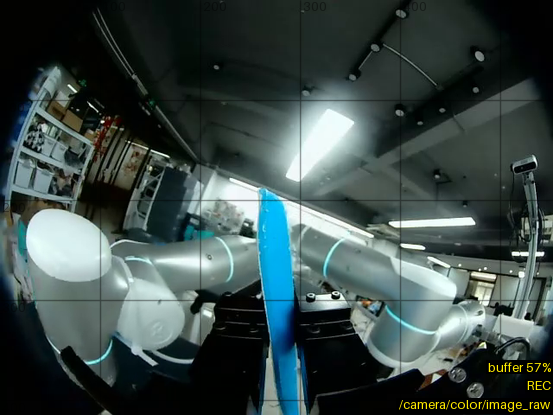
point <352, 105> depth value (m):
1.83
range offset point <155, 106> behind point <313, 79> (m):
0.79
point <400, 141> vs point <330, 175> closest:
point <400, 141>
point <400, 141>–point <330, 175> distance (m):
1.90
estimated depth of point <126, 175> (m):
3.25
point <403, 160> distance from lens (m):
2.32
